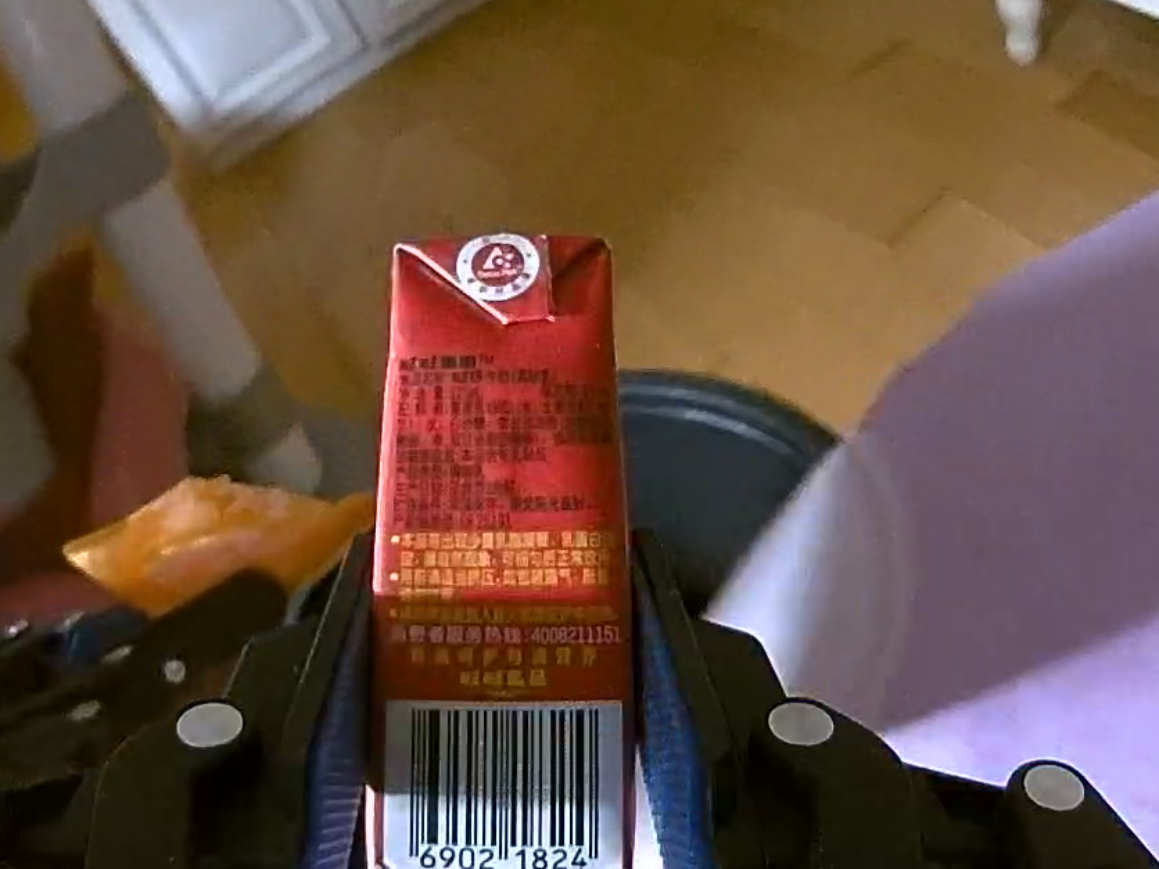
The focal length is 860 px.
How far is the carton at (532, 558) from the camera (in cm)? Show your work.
True size ≈ 3.1 cm
Opposite edges: (374, 557), (627, 560)
Size in the image = sqrt((627 - 374)^2 + (560 - 557)^2) = 253 px
Depth = focal length * true size / size in the image = 860 * 3.1 / 253 = 10.5 cm
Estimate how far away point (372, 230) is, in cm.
143.5
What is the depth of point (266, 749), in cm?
7.4
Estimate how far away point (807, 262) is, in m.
0.994
